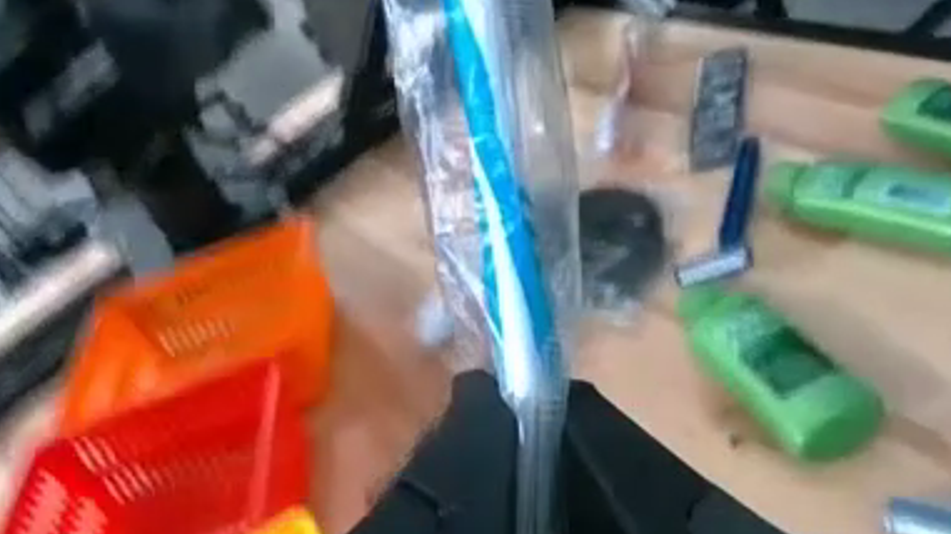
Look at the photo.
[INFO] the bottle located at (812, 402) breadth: 0.036 m
